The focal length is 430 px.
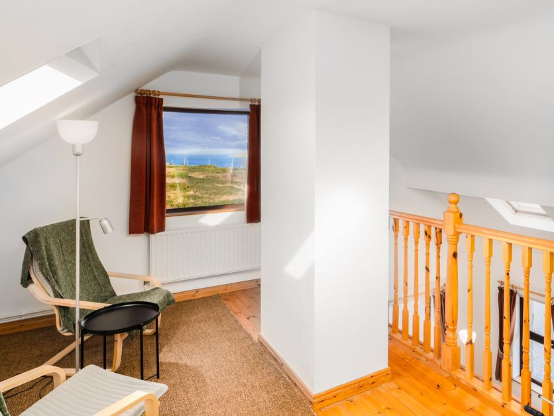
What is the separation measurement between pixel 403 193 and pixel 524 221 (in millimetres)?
1412

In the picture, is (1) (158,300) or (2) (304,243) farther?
(1) (158,300)

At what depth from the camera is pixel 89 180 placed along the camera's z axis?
4083 mm

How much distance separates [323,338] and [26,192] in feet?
9.30

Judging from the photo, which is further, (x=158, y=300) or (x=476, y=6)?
(x=158, y=300)

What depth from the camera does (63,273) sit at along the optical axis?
325cm

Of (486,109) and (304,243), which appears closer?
(304,243)

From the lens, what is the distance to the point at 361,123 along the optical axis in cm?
253

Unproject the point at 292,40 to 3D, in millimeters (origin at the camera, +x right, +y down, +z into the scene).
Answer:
(106, -1001, 2652)

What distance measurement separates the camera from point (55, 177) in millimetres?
3944

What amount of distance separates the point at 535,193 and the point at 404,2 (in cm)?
225

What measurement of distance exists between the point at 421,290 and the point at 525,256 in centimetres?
384

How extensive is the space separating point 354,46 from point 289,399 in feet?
7.01

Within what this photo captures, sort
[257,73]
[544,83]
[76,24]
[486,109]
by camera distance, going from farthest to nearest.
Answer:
[257,73], [486,109], [544,83], [76,24]

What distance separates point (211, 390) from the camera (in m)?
2.70

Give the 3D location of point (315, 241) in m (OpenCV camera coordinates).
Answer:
(0.23, 0.20, 2.46)

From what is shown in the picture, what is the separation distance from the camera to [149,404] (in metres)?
1.83

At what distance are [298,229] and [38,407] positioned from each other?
1.56m

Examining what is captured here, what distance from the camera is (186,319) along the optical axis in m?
3.92

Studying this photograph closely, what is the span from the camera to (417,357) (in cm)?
291

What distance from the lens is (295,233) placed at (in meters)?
2.69

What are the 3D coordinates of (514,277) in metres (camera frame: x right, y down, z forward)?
(3.02, 0.87, 5.09)

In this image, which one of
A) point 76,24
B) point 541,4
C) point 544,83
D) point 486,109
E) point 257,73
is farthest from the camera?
point 257,73
